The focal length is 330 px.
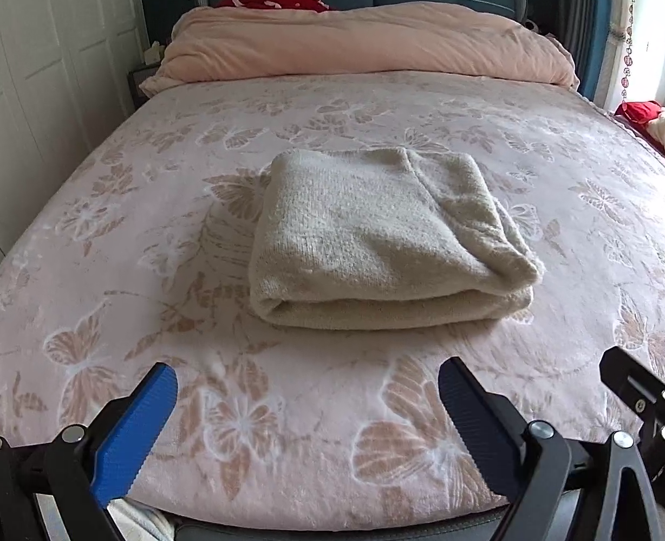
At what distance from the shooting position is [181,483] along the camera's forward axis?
0.606 ft

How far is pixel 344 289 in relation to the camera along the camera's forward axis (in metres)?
0.247

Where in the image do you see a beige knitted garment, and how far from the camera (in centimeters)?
(383, 239), 25.6 centimeters

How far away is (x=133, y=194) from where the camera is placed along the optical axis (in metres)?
0.421

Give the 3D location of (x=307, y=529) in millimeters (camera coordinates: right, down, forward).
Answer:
(-14, 187, 187)

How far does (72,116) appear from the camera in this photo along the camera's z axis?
1004mm

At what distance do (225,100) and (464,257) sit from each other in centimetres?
71.5

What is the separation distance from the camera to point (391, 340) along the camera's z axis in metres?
0.271

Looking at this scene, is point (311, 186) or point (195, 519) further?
point (311, 186)

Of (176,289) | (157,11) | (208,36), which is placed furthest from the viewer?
(157,11)

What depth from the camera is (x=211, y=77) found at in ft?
2.747

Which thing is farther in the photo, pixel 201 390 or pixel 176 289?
pixel 176 289

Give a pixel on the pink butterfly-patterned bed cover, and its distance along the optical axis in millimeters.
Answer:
(144, 250), 339 millimeters

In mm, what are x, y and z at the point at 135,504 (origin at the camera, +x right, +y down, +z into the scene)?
(-142, 176, 169)

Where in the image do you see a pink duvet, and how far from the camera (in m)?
(361, 44), 0.849 m

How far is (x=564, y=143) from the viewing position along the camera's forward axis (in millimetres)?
620

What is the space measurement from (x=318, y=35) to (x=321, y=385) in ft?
3.219

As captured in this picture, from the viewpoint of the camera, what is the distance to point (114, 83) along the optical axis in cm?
127.4

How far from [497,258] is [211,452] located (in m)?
0.260

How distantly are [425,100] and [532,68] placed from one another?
2.740 feet
